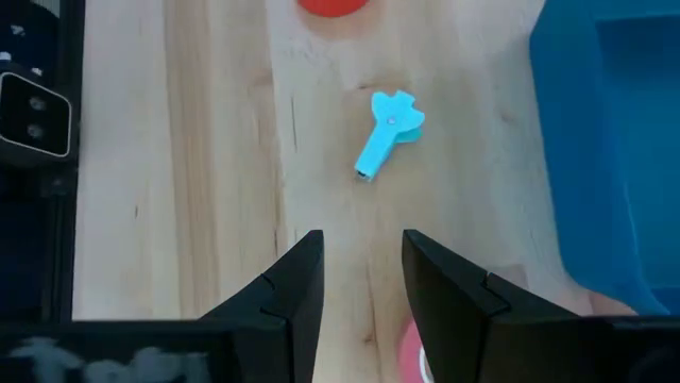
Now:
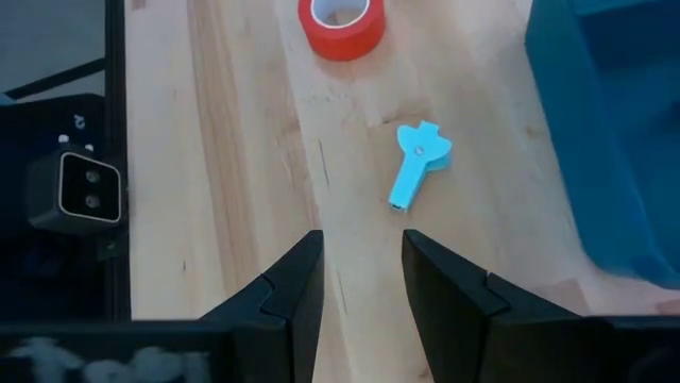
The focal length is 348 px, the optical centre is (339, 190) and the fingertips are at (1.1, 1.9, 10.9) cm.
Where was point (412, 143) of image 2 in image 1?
[386, 111]
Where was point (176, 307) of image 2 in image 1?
[125, 254]
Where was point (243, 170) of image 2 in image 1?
[208, 119]
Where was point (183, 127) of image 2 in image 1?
[147, 64]
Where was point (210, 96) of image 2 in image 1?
[180, 34]
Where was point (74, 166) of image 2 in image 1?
[15, 88]
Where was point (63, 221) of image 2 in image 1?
[3, 149]
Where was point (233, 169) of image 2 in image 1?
[197, 116]
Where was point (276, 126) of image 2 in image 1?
[248, 76]
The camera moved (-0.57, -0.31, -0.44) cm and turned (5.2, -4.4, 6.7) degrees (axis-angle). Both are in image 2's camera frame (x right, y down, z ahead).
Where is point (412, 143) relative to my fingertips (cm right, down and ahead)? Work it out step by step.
In image 1: (386, 111)
Lens distortion: small
With the camera's turn undone = (386, 111) rotated by (-5.2, 4.4, -6.7) degrees = (405, 136)
Parallax in x = 405 − 412 = -7 px, too small to triangulate
Estimated depth ≈ 20.4 cm
Right of the camera = (x − centre x) × depth ÷ focal length = (412 − 339) × 20.4 ÷ 348 = 4.3 cm
Down from the camera = (y − centre y) × depth ÷ focal length = (143 − 190) × 20.4 ÷ 348 = -2.8 cm
From the fingertips = (right, down, depth) − fingertips = (4.3, -2.8, 20.4) − (1.1, 1.9, 10.9) = (3.2, -4.7, 9.5) cm
Would closing now pinch that exact spot? no
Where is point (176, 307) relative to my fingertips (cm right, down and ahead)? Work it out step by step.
In image 1: (125, 254)
Lens distortion: small, but the parallax is too slight for a reliable depth
Estimated depth ≈ 23.1 cm
Right of the camera ≈ -10.9 cm
Down from the camera ≈ 7.9 cm
From the fingertips = (right, down, depth) − fingertips = (-10.9, 7.9, 23.1) − (1.1, 1.9, 10.9) = (-12.0, 6.0, 12.2) cm
Would closing now pinch that exact spot? no
